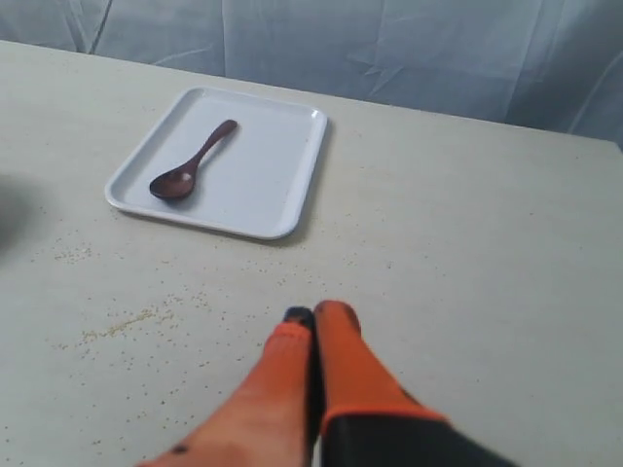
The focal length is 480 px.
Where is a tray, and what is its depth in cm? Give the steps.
Location: (249, 194)
Endpoints: (140, 144), (309, 178)
Span in pixels = √((309 − 140)² + (178 − 144)²) = 172 px
Real span ≈ 19.2 cm
Depth = focal length × real span ÷ span in pixels = 480 × 19.2 ÷ 172 = 53.6 cm
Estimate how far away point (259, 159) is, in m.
0.555
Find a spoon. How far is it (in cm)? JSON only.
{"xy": [176, 184], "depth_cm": 49.0}
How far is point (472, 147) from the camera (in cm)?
62.7
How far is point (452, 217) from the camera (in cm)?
51.8
